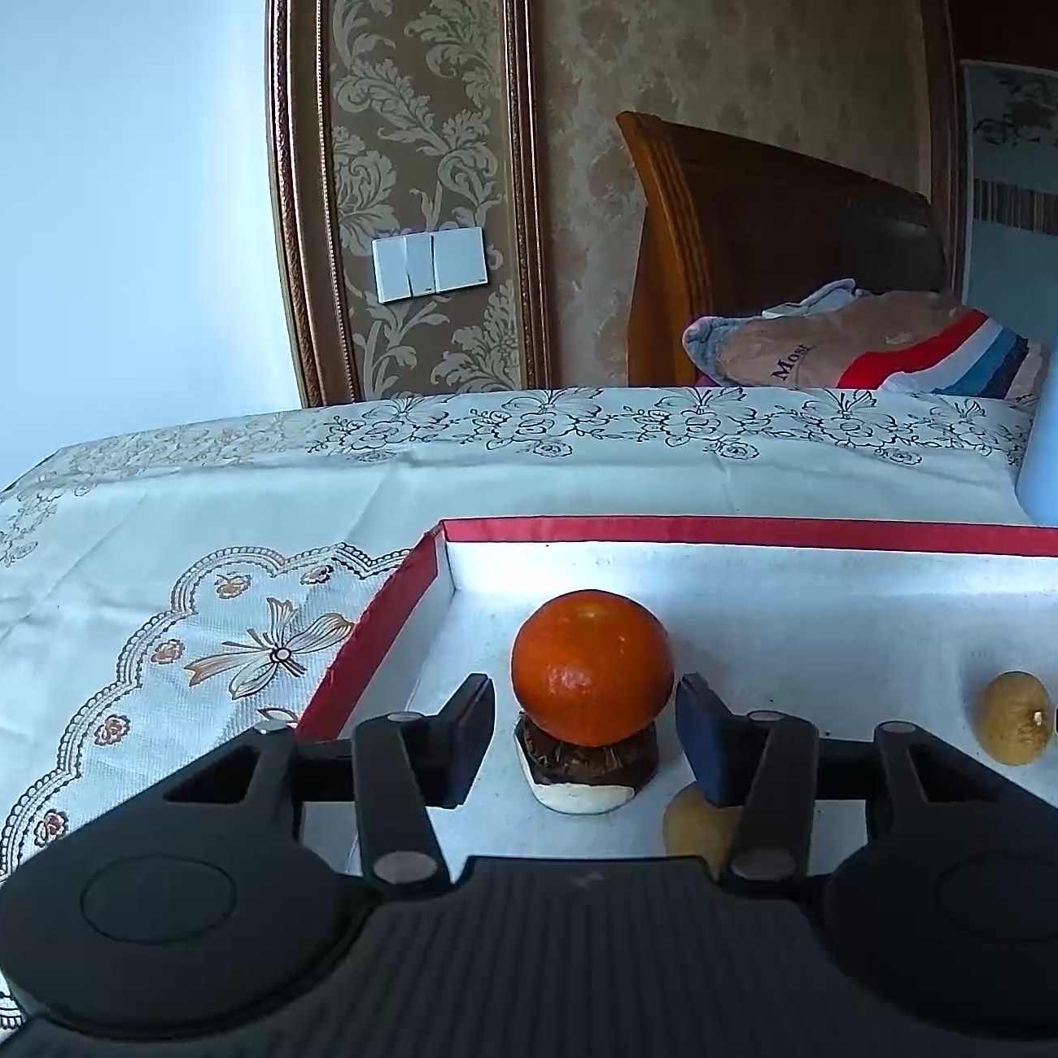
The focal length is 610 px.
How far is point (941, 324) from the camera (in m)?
1.313
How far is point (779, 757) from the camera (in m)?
0.086
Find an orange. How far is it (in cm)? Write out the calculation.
Pixel: (589, 659)
Edge pixels: (511, 667), (672, 667)
Span in pixels = 672 - 511 = 161 px
Real span ≈ 4.2 cm
Distance = focal length × real span / span in pixels = 610 × 4.2 / 161 = 15.9 cm
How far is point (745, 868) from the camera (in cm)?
6.0
